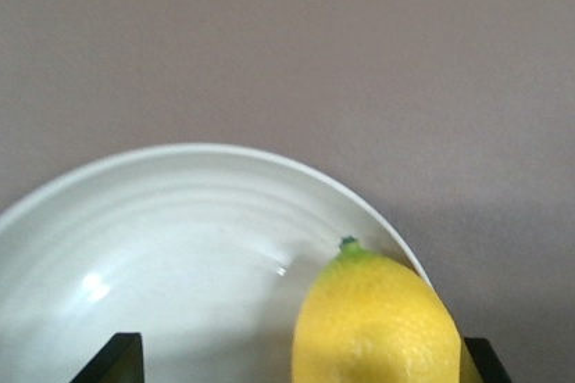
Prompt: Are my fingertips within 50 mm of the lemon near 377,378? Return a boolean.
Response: True

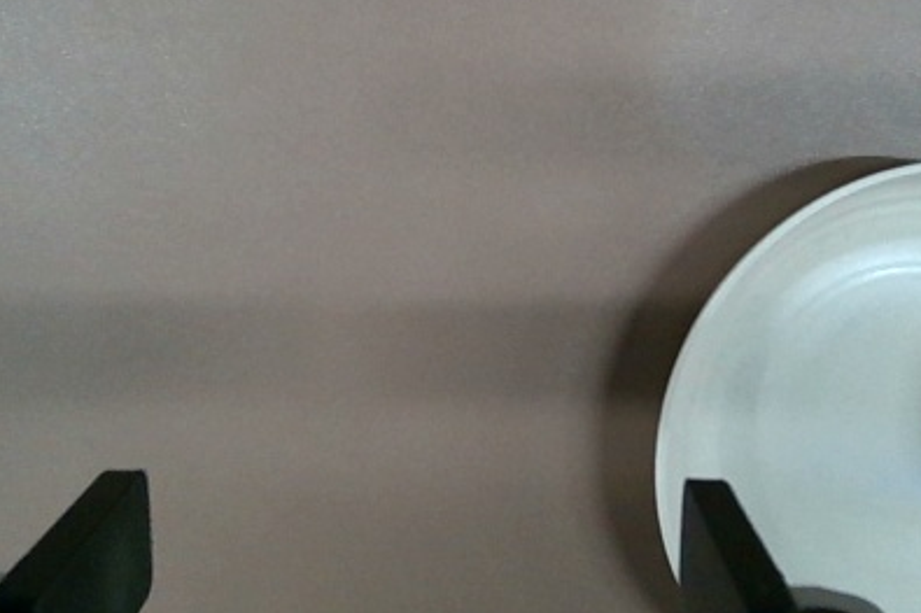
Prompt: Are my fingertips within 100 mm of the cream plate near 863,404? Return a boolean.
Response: False

